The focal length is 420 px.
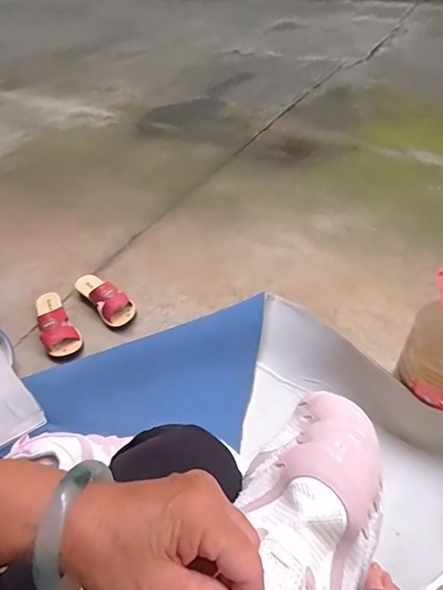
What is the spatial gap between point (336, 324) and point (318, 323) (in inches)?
5.73

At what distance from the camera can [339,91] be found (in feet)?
6.712

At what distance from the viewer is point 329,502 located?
311 millimetres

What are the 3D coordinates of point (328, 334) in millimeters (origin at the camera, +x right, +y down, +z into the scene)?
(225, 82, 892)

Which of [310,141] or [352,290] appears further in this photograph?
[310,141]

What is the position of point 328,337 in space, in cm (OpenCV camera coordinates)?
(22.4, 9.0, 89.0)

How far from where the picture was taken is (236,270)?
118.3 cm

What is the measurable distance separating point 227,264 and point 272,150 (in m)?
0.726

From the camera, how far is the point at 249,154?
5.532 ft

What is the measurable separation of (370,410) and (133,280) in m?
0.692

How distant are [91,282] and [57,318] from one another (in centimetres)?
17.3

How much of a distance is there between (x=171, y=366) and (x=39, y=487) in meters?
0.724

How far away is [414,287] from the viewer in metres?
1.094

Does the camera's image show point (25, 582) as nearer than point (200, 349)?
Yes

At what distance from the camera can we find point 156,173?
1.603m

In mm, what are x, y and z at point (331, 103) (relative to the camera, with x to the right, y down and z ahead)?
(508, -882, 1958)

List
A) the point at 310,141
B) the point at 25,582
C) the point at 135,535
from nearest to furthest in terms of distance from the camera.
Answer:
1. the point at 135,535
2. the point at 25,582
3. the point at 310,141

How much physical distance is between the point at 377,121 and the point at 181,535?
1.975m

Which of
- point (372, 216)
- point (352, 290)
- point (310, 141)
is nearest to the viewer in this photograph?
point (352, 290)

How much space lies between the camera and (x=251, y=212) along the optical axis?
1.350 m

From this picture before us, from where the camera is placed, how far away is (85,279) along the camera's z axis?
3.871 ft

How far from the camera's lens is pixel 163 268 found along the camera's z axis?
120.5cm

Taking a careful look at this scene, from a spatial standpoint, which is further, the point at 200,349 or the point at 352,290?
the point at 352,290
